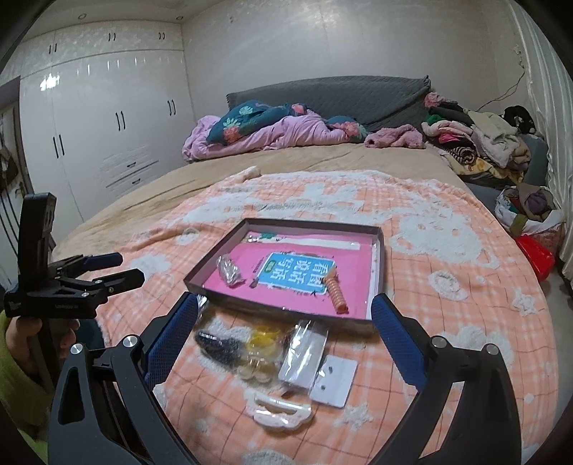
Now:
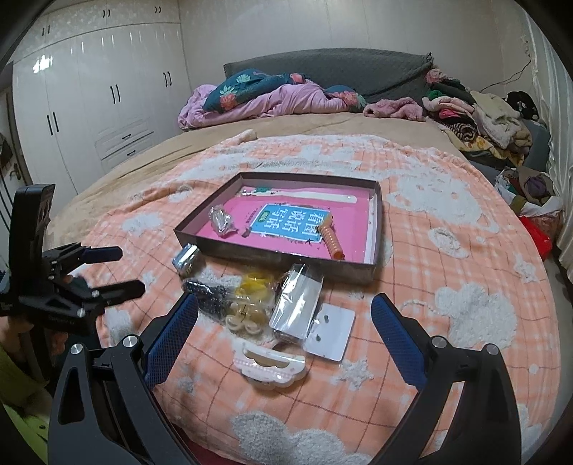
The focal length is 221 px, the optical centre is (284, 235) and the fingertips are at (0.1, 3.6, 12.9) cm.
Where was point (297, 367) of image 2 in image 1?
[304, 413]
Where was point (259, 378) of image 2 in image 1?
[269, 424]
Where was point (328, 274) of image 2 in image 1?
[332, 327]
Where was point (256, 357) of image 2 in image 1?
[266, 405]
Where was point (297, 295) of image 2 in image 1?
[304, 349]
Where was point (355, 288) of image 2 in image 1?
[357, 339]
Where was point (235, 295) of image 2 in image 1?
[246, 351]
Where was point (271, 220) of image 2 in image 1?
[277, 271]
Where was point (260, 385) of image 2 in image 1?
[270, 428]
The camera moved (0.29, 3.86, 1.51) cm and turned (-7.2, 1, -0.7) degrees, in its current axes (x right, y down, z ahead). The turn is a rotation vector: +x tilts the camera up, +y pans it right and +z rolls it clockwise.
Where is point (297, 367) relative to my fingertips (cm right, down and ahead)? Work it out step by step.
Same point in image 1: (304, 413)
Lens distortion: too large to triangulate
Estimated depth ~ 17.0 cm
Right of the camera ~ 1.1 cm
Down from the camera ~ 11.7 cm
Offset = (right, down, depth) - fingertips = (1.1, 11.7, 17.0) - (0.1, 3.6, 12.9) = (1.0, 8.1, 4.1) cm
Would the fingertips close on that exact spot? no
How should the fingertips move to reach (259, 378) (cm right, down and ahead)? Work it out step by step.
Same point in image 1: (269, 424)
Lens distortion: too large to triangulate
Estimated depth ~ 16.4 cm
Right of the camera ~ -2.2 cm
Down from the camera ~ 12.7 cm
Offset = (right, down, depth) - fingertips = (-2.2, 12.7, 16.4) - (0.1, 3.6, 12.9) = (-2.3, 9.1, 3.5) cm
Would the fingertips close on that exact spot? no
